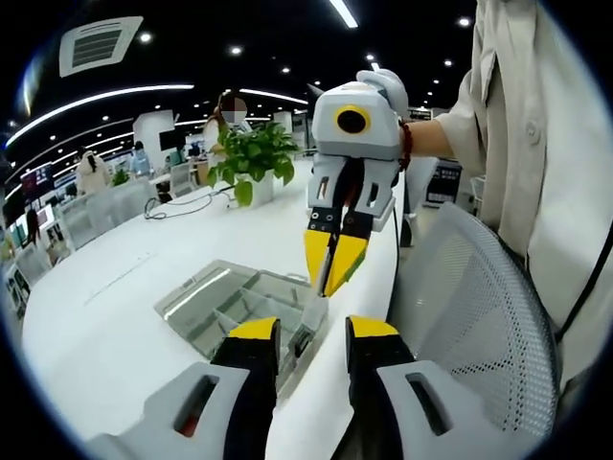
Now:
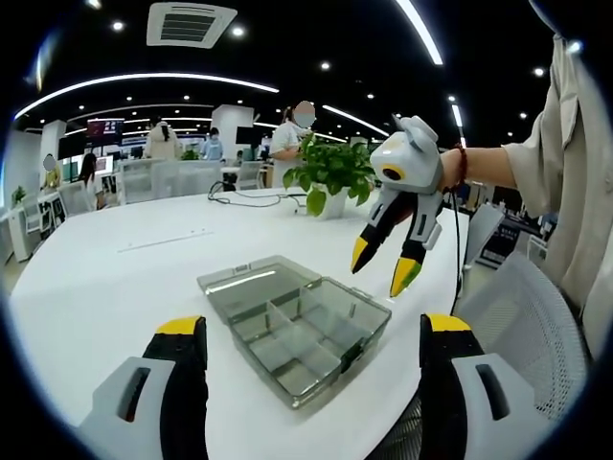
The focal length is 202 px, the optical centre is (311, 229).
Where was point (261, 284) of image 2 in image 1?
[207, 294]
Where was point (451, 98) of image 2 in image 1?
[370, 56]
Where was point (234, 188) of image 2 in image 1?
[169, 196]
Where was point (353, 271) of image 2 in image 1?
moved
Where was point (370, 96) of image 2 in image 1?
[285, 70]
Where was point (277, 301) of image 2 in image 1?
[222, 307]
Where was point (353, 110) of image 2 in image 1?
[271, 87]
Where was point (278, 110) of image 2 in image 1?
[196, 105]
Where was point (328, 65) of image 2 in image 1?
[239, 49]
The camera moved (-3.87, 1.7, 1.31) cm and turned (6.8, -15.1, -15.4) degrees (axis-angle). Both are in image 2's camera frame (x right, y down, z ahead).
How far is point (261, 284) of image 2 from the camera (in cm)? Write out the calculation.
In image 1: (207, 294)
Lens distortion: too large to triangulate
Depth by eye ≈ 29.1 cm
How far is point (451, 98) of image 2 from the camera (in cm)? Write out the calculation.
In image 1: (370, 56)
Lens distortion: too large to triangulate
Depth by eye ≈ 284.3 cm
